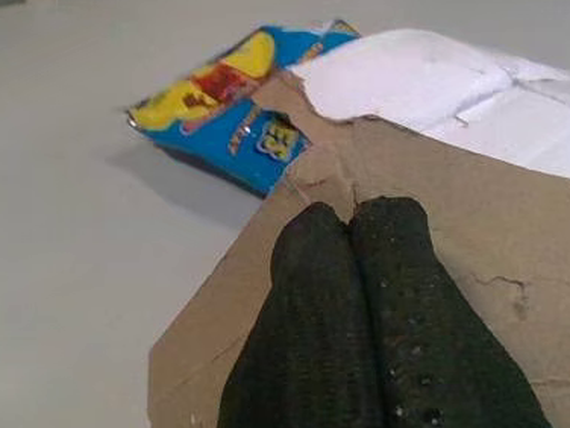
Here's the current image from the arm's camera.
distance from camera to the spot at pixel 416,158 (cm): 12.3
estimated depth of the spot at pixel 435,284 (cm): 7.3
camera-to-spot at pixel 523,252 distance (cm): 11.5
the spot at pixel 203,91 camera depth (cm): 31.5
the spot at pixel 253,155 observed depth (cm): 25.9
the spot at pixel 569,229 z distance from camera (cm): 12.2
point-to-point distance the spot at pixel 416,158–the spot at pixel 435,284 (cm): 5.4
